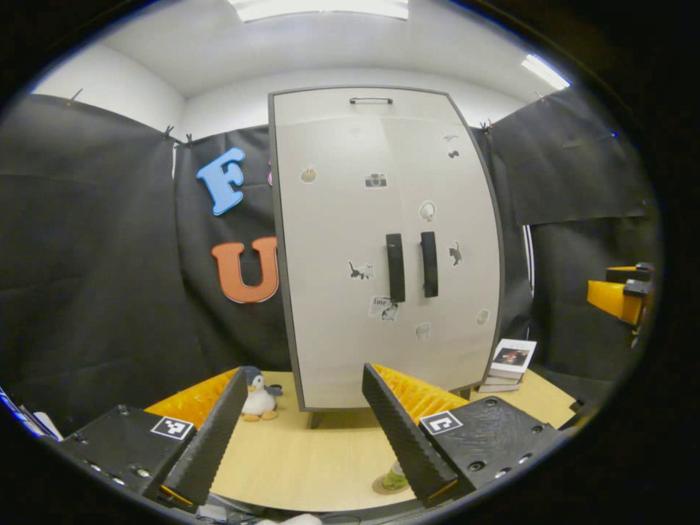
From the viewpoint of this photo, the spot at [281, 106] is 43.6 cm away.
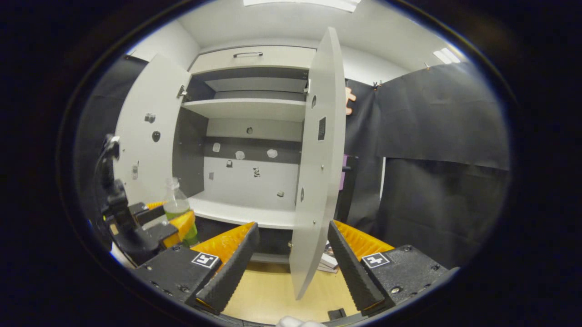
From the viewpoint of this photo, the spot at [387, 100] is 82.4 cm away.
